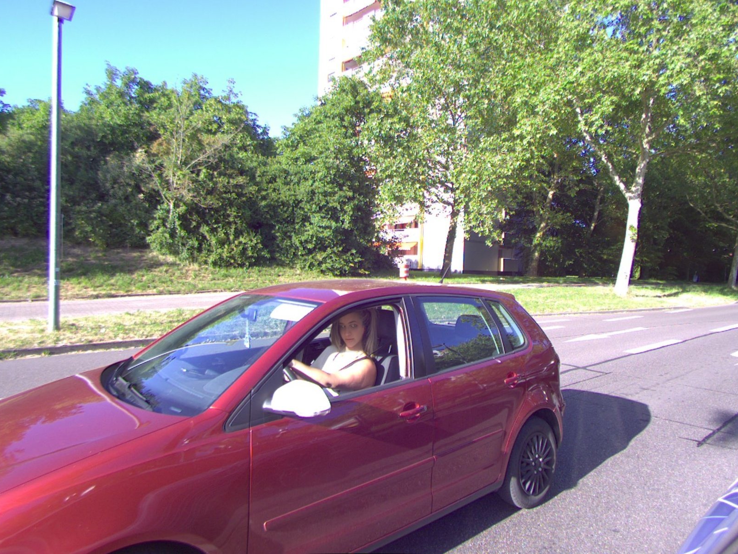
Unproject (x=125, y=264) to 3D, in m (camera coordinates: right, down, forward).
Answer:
(-9.40, -0.48, 17.55)

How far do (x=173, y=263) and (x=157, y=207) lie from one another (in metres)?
3.24

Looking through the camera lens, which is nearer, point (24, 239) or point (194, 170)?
point (24, 239)

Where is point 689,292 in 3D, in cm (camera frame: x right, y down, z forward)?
(1862, 85, 2683)

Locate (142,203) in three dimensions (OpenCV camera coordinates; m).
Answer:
(-9.56, -2.97, 19.15)

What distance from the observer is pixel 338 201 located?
2237cm

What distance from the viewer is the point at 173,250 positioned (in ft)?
61.9

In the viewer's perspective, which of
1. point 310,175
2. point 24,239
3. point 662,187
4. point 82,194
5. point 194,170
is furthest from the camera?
point 662,187

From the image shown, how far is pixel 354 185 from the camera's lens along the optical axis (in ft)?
78.6

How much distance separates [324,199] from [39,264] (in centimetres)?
1175

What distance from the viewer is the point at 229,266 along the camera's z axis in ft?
65.1

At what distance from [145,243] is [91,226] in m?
2.12

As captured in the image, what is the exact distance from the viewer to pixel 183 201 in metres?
19.2

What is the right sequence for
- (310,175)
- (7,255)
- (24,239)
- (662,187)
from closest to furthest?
1. (7,255)
2. (24,239)
3. (310,175)
4. (662,187)

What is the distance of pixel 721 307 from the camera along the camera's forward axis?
810 inches

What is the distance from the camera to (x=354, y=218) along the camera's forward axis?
2322 centimetres

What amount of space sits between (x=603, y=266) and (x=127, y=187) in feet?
117

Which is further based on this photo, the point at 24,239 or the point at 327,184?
the point at 327,184

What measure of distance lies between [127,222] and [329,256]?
29.4 ft

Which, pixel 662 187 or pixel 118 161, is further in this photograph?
pixel 662 187

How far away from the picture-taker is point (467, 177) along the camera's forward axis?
21329 millimetres

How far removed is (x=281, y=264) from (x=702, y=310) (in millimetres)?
18340

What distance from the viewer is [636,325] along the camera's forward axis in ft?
44.7
